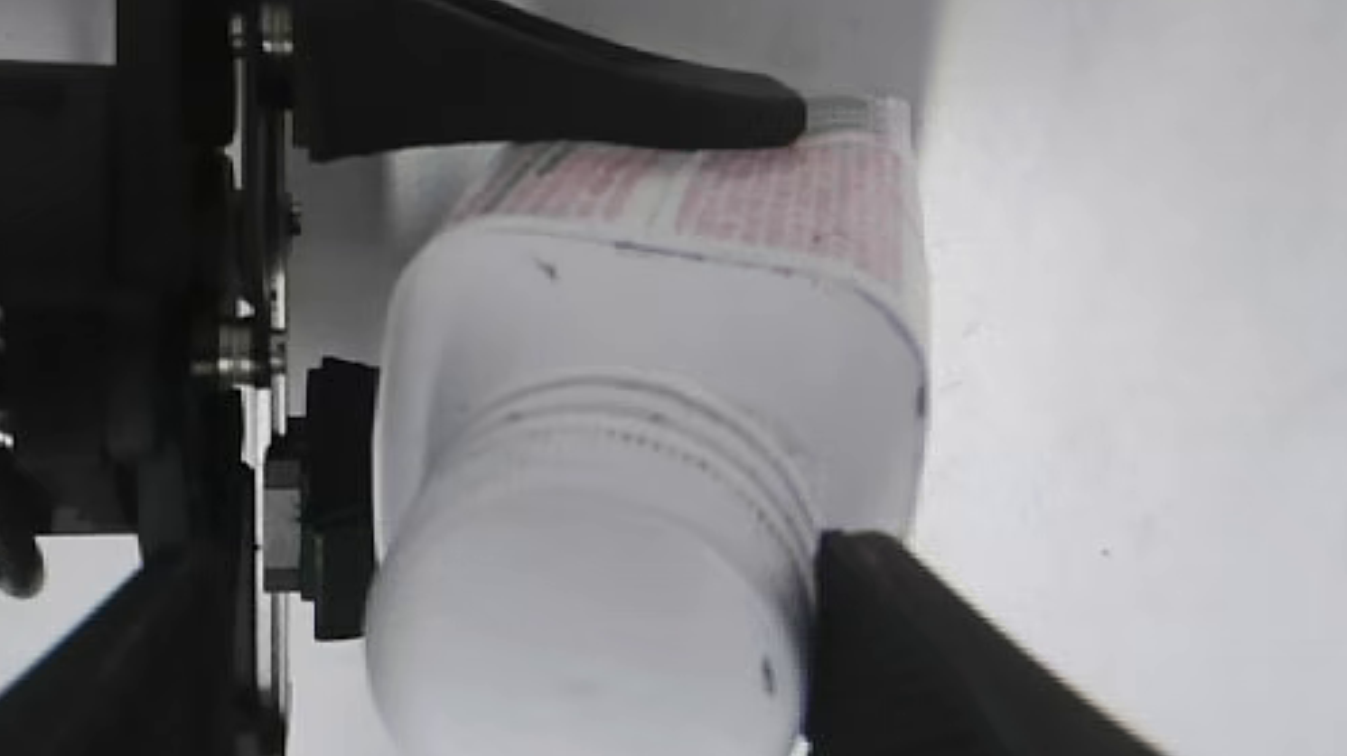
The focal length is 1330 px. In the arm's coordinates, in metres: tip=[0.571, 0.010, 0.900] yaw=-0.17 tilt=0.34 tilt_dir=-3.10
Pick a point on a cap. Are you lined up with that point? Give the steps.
Cap: at (529, 708)
Where the gripper would land: (521, 638)
Error right in the picture ≈ 0.002 m
Error up in the picture ≈ -0.004 m
Picture right, in the arm's axes = (cos(yaw), sin(yaw)) = (cos(-0.17), sin(-0.17)) = (0.986, -0.169)
Picture up, in the arm's axes = (-sin(yaw), cos(yaw)) = (0.169, 0.986)
Move = error right * picture right + error up * picture up = 0.002 * (0.986, -0.169) + (-0.004) * (0.169, 0.986) = (0.001, -0.004) m
New position = tip + move = (0.571, 0.010) + (0.001, -0.004) = (0.572, 0.006) m
Distance to move = sqrt(0.001^2 + (-0.004)^2) = 0.004 m
Lined up (within 0.02 m)? 0.004 < 0.02, so yes
